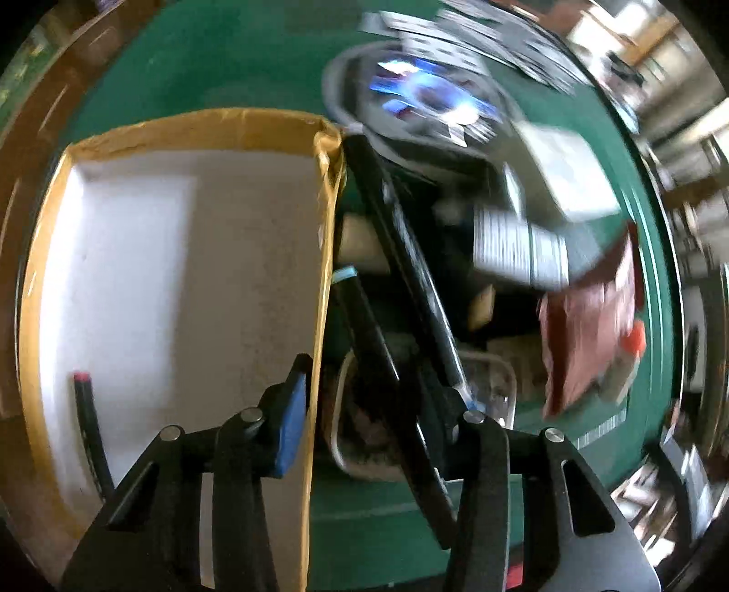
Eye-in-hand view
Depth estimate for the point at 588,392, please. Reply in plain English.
Estimated at 169 millimetres.
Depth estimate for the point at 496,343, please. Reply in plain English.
Estimated at 144 millimetres.
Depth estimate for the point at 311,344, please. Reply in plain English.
Estimated at 145 millimetres.
